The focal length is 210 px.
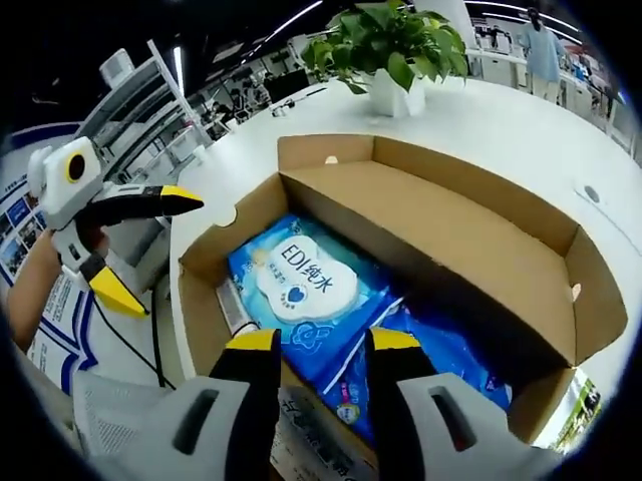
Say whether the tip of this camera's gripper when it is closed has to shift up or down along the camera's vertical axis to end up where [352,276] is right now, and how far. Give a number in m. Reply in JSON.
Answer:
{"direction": "up", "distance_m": 0.024}

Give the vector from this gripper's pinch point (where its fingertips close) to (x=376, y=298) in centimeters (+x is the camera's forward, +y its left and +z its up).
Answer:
(1.3, -2.7, 1.3)

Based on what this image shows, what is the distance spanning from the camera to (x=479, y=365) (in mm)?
80

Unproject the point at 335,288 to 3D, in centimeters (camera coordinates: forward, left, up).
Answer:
(16.3, -1.1, -4.0)

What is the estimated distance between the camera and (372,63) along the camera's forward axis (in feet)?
1.000

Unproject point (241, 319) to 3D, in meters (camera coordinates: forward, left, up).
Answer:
(0.188, 0.080, -0.081)

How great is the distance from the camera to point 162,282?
66.57 inches

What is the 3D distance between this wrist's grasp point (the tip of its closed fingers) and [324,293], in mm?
38

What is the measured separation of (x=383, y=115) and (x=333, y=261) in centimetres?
43.9

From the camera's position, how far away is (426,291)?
117mm

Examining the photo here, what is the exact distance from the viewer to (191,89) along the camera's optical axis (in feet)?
13.298

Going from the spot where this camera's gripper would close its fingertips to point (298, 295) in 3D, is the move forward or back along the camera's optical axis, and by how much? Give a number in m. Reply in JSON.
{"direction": "forward", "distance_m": 0.042}

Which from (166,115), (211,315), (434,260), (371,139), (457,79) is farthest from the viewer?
(166,115)

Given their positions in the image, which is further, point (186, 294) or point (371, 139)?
point (371, 139)

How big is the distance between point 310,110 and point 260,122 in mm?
369

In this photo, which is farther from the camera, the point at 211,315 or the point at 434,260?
the point at 211,315

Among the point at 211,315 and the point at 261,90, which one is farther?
the point at 261,90

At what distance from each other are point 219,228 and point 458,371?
241 millimetres

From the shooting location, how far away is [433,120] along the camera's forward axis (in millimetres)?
358

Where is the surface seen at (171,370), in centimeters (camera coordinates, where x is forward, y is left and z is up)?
(102.5, 111.4, -98.6)

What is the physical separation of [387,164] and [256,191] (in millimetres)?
180

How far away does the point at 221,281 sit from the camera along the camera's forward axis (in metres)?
0.232

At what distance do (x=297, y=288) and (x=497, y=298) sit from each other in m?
0.147

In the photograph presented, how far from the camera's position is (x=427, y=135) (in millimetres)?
327

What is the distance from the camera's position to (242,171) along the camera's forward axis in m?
0.533

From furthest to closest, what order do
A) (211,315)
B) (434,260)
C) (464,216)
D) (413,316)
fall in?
(211,315) → (464,216) → (413,316) → (434,260)

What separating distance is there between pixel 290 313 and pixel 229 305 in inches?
3.46
